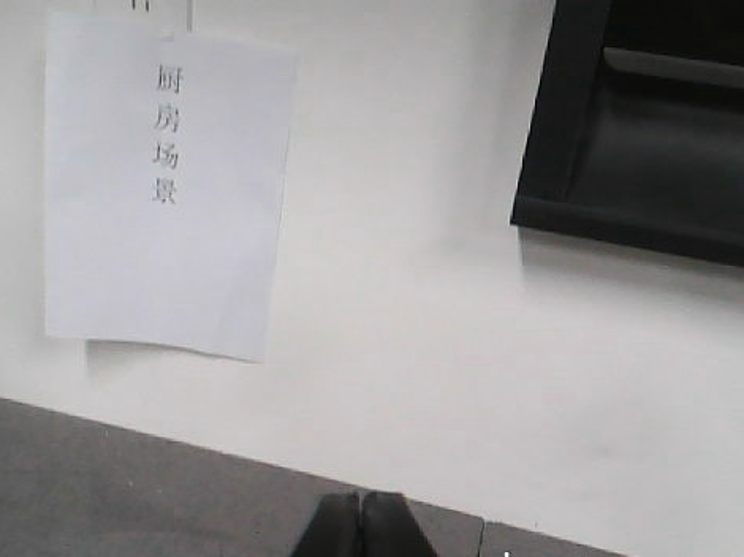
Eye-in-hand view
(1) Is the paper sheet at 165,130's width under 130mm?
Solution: No.
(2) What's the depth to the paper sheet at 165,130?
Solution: Somewhere near 26in.
